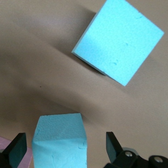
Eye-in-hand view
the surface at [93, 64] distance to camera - 123mm
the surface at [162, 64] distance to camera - 196mm
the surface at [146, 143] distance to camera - 222mm
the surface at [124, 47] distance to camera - 123mm
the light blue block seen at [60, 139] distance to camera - 137mm
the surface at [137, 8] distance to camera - 176mm
